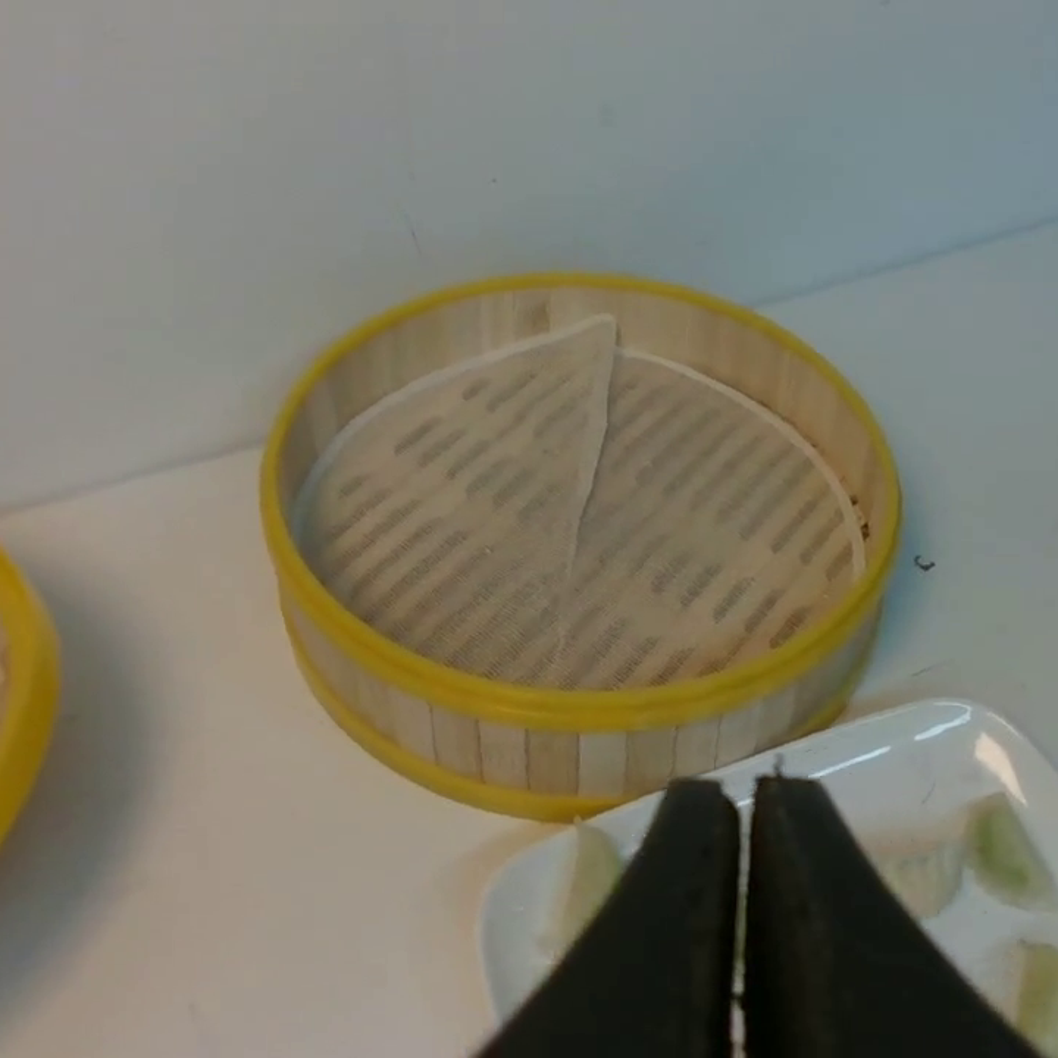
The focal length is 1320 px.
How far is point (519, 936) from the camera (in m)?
0.448
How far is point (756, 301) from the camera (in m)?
0.746
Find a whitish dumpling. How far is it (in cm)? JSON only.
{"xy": [1004, 857], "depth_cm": 49.6}
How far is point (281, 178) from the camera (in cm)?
54.3
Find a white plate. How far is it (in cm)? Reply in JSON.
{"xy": [926, 754], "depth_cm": 52.6}
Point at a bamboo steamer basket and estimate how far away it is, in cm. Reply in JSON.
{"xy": [541, 744], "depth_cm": 46.6}
